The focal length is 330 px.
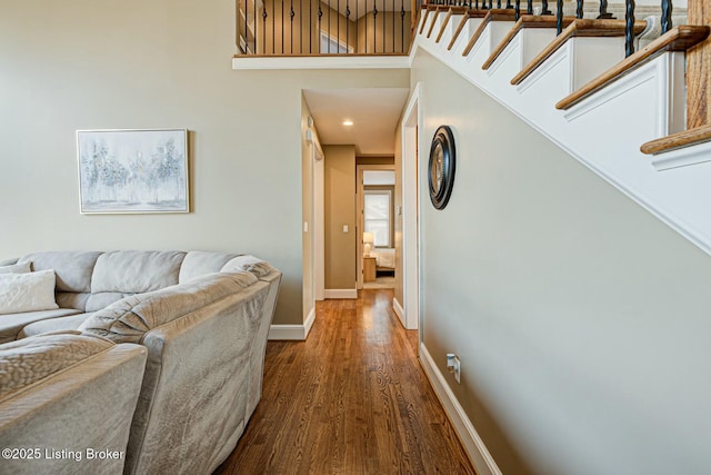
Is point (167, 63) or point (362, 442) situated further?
point (167, 63)

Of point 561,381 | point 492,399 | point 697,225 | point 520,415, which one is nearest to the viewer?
point 697,225

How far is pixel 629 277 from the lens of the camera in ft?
2.22

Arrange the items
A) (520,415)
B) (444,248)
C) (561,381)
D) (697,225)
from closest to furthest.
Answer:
(697,225) < (561,381) < (520,415) < (444,248)

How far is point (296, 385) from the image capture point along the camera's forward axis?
7.63 ft

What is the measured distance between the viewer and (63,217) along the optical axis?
3.34 meters

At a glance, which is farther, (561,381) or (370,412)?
(370,412)

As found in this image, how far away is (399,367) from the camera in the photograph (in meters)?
2.62

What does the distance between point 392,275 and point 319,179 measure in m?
3.59

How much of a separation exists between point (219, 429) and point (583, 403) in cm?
136

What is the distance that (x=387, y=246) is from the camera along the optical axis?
387 inches

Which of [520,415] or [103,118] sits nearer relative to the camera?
[520,415]

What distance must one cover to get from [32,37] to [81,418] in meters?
4.44

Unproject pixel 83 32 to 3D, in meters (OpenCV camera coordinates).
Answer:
(-2.71, -2.04, 3.31)

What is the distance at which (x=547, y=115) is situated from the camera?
909 mm

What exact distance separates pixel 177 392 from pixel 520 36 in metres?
1.54

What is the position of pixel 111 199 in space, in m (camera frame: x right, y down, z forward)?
(-2.43, -0.38, 3.30)

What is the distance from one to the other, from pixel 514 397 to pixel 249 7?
5.59 metres

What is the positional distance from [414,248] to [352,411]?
6.56 feet

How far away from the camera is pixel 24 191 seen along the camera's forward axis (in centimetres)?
334

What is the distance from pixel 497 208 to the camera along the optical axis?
1282mm

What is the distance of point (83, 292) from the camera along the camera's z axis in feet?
9.27

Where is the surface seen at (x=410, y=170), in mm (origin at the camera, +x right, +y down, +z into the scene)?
(605, -733, 3641)
